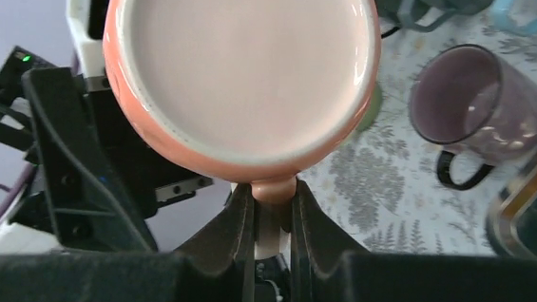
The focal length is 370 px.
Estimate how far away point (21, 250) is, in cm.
34.1
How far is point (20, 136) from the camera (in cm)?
27.7
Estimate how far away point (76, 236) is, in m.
0.207
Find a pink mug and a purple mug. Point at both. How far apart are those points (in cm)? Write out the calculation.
Pink mug: pixel (242, 39), depth ~ 10.2 cm
Purple mug: pixel (472, 103), depth ~ 37.7 cm
Gap in the image plane ~ 20.6 cm
Depth gap = 37.7 - 10.2 = 27.5 cm
Distance = sqrt(gap in the image plane**2 + depth gap**2) = sqrt(20.6**2 + 27.5**2) = 34.4 cm
